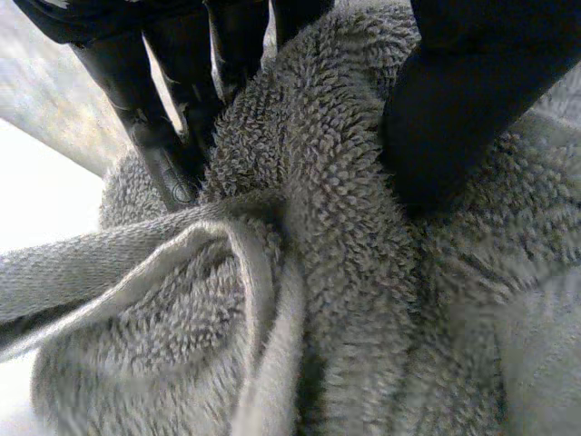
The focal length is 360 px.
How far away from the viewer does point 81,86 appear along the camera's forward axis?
0.429 metres

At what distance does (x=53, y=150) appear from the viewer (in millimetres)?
438

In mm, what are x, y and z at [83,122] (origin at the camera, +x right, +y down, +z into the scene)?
(-259, -123, 439)

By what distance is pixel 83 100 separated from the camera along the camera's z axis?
43.3cm

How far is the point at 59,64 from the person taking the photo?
0.418 metres

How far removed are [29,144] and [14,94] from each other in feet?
0.197

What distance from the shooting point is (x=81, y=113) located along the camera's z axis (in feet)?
1.432

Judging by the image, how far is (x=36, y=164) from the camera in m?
0.411

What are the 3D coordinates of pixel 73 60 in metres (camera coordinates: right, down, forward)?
(-0.260, -0.192, 0.422)

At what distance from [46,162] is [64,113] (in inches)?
2.55

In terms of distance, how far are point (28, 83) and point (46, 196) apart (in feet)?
0.487

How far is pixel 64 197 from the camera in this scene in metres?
0.392

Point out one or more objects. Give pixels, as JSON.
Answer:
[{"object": "grey towel", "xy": [318, 272]}]

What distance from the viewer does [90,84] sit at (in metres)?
0.431
